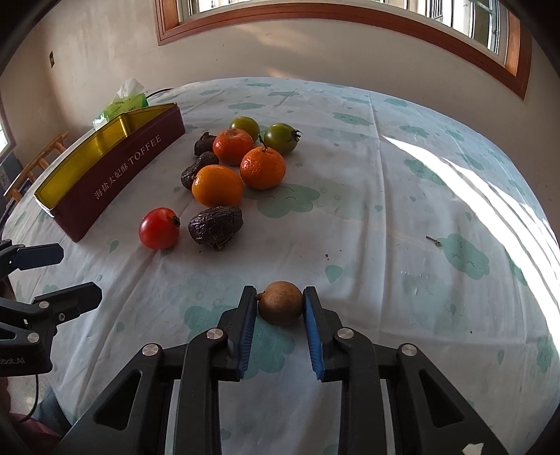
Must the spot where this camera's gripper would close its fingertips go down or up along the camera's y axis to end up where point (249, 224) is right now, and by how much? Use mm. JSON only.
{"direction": "up", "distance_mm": 47}

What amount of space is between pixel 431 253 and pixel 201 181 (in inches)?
7.48

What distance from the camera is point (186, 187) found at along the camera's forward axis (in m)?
0.18

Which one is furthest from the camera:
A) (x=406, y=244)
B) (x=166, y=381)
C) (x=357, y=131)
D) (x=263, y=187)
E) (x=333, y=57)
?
(x=333, y=57)

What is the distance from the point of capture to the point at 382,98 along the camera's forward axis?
399mm

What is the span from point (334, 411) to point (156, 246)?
0.16 metres

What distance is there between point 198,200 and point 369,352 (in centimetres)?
15.1

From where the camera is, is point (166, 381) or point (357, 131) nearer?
point (166, 381)

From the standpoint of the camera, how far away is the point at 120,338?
0.355 feet

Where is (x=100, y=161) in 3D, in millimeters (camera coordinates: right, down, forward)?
(-192, -83, 164)

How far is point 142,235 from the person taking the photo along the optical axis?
14.0cm

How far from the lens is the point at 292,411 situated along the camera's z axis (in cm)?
8.8

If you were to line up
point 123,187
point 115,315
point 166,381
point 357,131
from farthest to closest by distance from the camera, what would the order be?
point 357,131, point 123,187, point 115,315, point 166,381

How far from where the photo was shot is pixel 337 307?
0.12 metres

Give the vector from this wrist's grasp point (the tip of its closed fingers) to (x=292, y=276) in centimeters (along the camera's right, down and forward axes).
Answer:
(0.8, -1.2, 0.9)

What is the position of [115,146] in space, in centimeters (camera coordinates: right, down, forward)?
(-18.5, -10.3, 17.6)

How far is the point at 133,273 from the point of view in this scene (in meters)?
0.14

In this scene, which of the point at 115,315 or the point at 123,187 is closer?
the point at 115,315

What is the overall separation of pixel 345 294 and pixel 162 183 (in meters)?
0.21

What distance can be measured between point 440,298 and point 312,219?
118mm

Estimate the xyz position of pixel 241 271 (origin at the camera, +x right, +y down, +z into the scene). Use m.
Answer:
(-0.025, 0.022, 0.142)

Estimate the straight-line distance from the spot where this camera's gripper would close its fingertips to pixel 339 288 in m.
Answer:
0.04

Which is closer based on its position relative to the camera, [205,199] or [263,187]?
[205,199]

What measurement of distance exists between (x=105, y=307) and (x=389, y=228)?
0.779 feet

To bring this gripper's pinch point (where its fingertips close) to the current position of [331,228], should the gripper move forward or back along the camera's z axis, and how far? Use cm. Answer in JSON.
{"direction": "forward", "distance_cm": 3.2}

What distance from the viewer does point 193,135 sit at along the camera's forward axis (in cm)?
27.3

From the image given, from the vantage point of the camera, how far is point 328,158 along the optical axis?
22.0 centimetres
